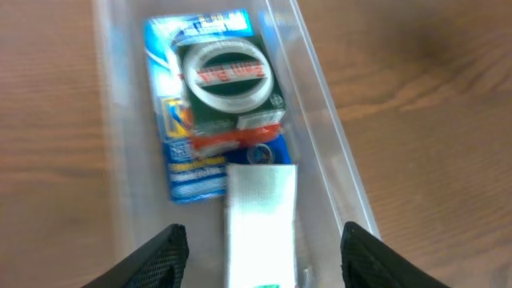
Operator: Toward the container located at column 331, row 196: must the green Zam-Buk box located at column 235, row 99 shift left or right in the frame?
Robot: right
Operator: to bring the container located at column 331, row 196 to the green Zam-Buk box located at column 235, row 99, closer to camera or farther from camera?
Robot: closer
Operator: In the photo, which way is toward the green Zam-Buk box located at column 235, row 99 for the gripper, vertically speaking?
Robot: up
